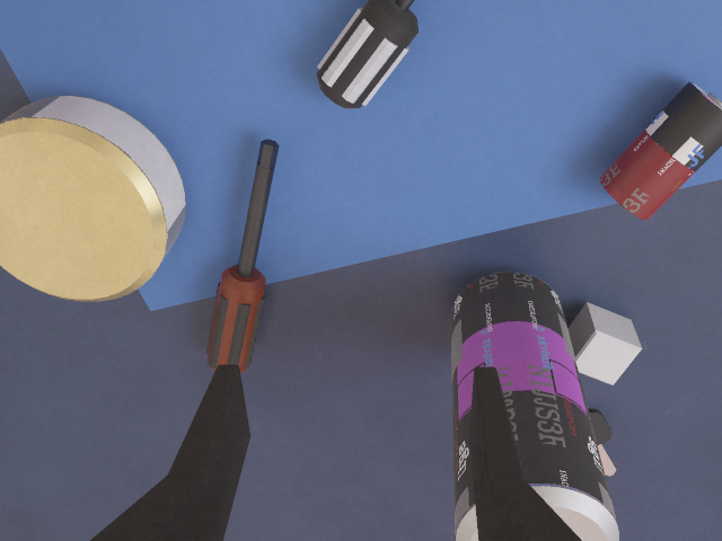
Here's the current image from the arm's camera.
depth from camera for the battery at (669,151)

Approximately 26.7 centimetres.

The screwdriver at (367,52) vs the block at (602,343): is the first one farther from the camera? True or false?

False

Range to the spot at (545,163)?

Estimated at 30.0 centimetres.

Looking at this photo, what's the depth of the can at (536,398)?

The depth is 25.2 centimetres.

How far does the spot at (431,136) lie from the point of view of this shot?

29.9 centimetres.

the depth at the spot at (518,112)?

Looks like 28.9 centimetres.

